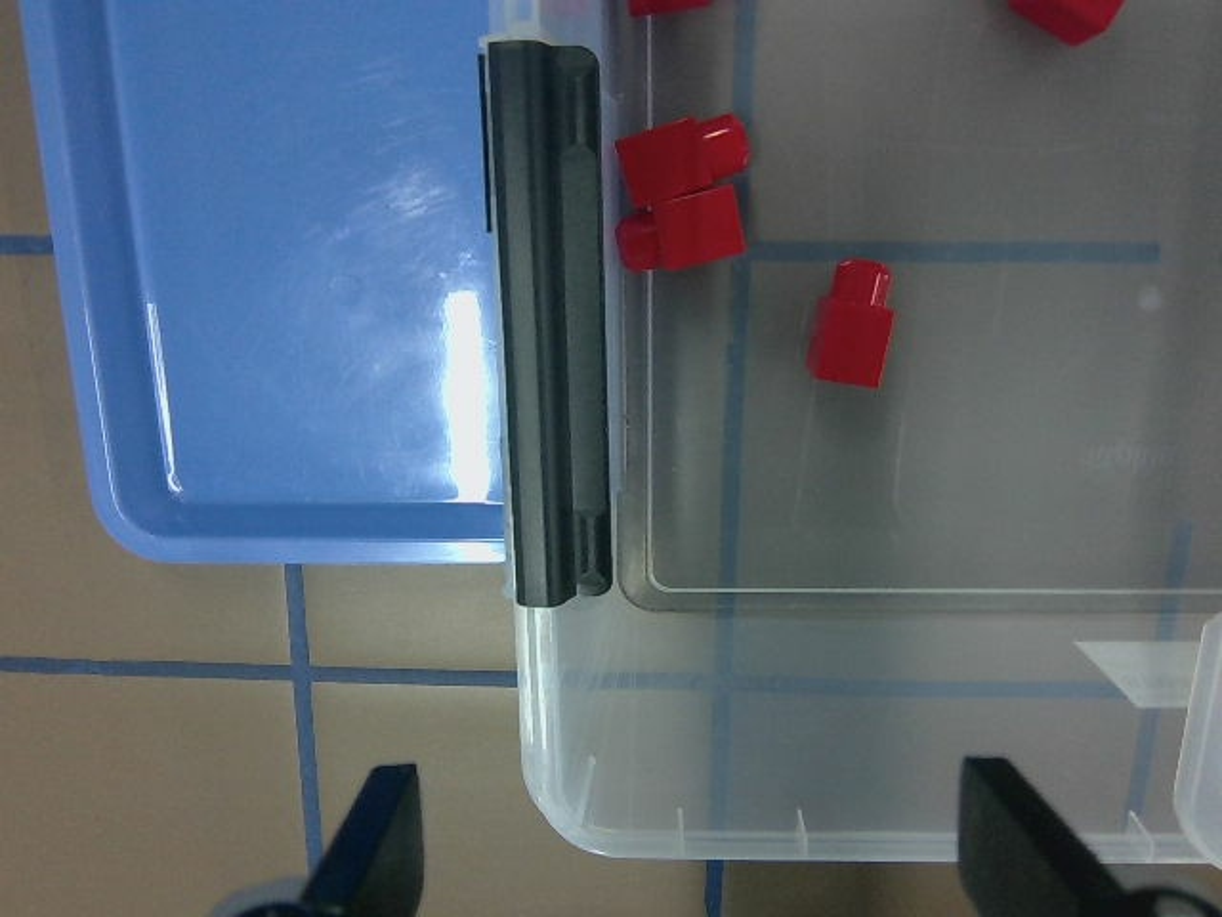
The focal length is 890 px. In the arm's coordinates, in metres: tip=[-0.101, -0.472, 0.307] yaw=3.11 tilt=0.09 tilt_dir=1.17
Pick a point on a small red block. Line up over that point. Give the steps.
Small red block: pixel (690, 230)
Going straight down, the gripper lands at: (662, 454)
Gap right in the image ≈ 0.013 m
Gap up in the image ≈ 0.111 m
Image right, in the arm's axes = (cos(yaw), sin(yaw)) = (cos(3.11), sin(3.11)) = (-1.000, 0.032)
Image up, in the arm's axes = (-sin(yaw), cos(yaw)) = (-0.032, -1.000)
Move = gap right · image right + gap up · image up = 0.013 · (-1.000, 0.032) + 0.111 · (-0.032, -1.000) = (-0.017, -0.111) m
New position = tip + move = (-0.101, -0.472) + (-0.017, -0.111) = (-0.118, -0.583) m
Length of the move = √((-0.017)² + (-0.111)²) = 0.112 m
Already lined up (within 0.02 m)? 0.112 ≥ 0.02, so no
